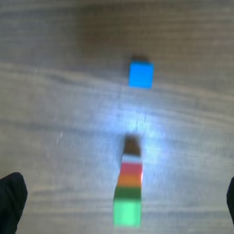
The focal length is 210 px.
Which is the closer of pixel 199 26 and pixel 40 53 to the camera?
pixel 199 26

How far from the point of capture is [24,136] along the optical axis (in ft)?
0.99

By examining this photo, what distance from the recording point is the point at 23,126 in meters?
0.30

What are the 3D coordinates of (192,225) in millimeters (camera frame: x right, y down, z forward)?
(113, 161, 308)

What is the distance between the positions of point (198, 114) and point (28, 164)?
0.810 ft

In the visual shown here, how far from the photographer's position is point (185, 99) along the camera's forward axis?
0.884ft

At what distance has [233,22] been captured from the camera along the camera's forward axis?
0.804ft

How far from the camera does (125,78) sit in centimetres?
27.1

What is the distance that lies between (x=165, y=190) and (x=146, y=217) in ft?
0.18

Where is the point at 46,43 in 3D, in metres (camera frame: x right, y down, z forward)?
(-0.088, -0.092, 0.270)

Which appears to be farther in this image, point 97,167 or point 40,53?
point 97,167

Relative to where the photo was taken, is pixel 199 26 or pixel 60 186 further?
pixel 60 186

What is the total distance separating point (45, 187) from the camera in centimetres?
31.6

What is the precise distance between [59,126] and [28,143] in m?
0.05

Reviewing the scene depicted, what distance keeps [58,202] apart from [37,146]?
0.302 feet

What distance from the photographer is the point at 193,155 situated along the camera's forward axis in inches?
11.20

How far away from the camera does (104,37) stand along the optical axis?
0.859ft
